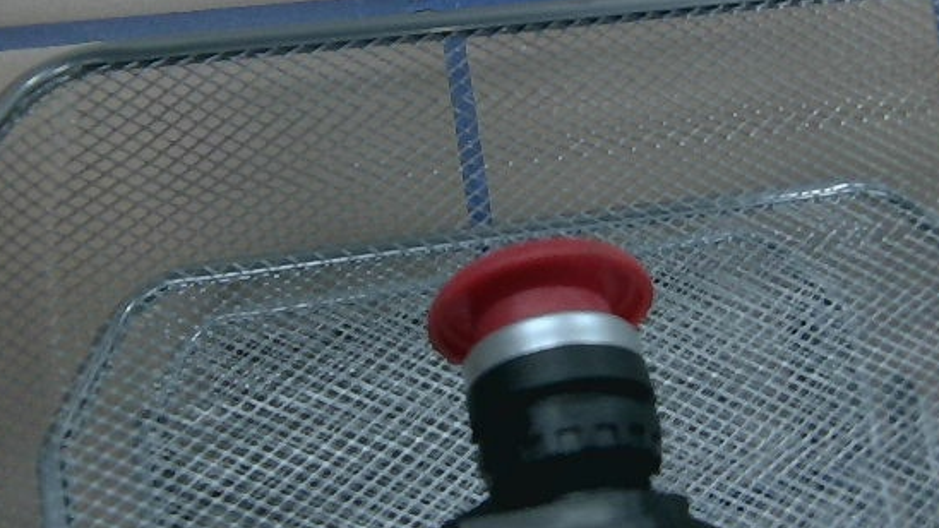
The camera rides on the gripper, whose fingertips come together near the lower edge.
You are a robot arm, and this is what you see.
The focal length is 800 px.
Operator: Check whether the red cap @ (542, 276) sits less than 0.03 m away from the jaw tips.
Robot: No
